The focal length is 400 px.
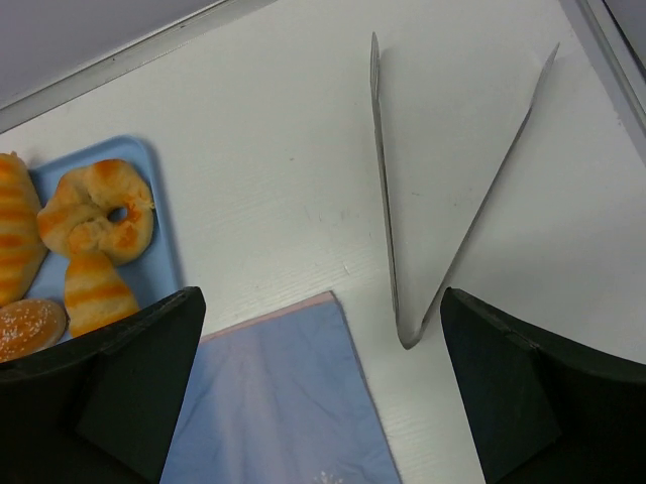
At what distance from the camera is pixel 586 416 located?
0.065 meters

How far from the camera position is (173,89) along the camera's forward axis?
0.415 m

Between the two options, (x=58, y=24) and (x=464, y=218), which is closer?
(x=464, y=218)

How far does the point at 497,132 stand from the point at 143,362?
1.109 feet

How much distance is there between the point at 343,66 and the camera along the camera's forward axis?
1.247 ft

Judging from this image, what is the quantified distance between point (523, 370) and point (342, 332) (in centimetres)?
26.8

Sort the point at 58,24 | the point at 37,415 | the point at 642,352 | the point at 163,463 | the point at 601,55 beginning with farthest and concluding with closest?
the point at 58,24 > the point at 601,55 > the point at 642,352 > the point at 163,463 > the point at 37,415

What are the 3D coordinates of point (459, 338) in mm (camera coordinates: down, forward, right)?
(32, 127, 45)

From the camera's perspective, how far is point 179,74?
416mm

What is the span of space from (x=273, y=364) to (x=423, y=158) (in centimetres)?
22.8

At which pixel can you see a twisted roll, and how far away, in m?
(96, 207), 0.381 m

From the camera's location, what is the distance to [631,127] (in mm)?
325

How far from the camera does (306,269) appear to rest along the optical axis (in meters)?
0.363

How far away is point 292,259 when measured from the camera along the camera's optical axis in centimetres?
36.7

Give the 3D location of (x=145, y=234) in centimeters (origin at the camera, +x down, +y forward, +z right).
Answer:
(-0.6, 38.2, -16.7)

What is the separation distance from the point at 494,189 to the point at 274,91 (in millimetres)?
226

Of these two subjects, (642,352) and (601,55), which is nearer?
(642,352)

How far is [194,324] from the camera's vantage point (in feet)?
0.460
